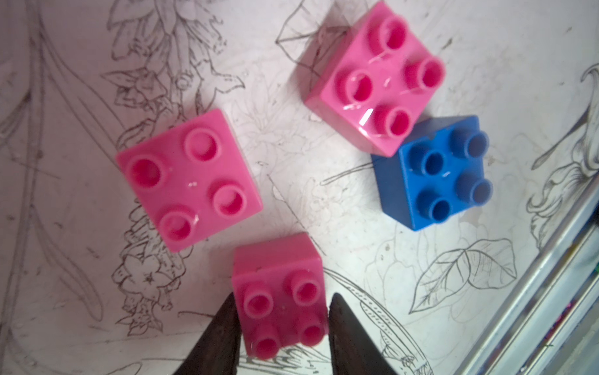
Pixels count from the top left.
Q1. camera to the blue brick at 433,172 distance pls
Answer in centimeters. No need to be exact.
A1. 8cm

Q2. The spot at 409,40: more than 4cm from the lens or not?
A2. Yes

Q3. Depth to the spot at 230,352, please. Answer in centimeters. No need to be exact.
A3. 8cm

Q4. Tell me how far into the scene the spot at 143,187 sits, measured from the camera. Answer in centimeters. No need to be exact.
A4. 6cm

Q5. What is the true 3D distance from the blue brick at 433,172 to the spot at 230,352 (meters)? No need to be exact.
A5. 0.09m

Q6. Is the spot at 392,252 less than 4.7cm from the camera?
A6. No

